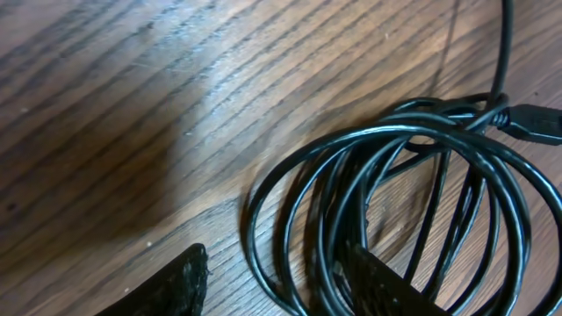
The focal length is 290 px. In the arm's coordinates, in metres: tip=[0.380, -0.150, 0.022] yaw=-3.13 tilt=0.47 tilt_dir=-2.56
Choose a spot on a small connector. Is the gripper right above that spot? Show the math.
Small connector: at (529, 122)
Going straight down, the gripper lands at: (252, 225)
Offset right in the image ≈ 0.123 m
Offset up in the image ≈ 0.044 m
Image right, in the arm's axes = (cos(yaw), sin(yaw)) = (cos(-3.13), sin(-3.13)) = (-1.000, -0.012)
Image up, in the arm's axes = (-sin(yaw), cos(yaw)) = (0.012, -1.000)
Move = offset right · image right + offset up · image up = 0.123 · (-1.000, -0.012) + 0.044 · (0.012, -1.000) = (-0.122, -0.045) m
New position = tip + move = (0.380, -0.150) + (-0.122, -0.045) = (0.258, -0.195) m
Distance to move = √((-0.122)² + (-0.045)²) = 0.130 m
Lined up (within 0.02 m)? 0.130 ≥ 0.02, so no
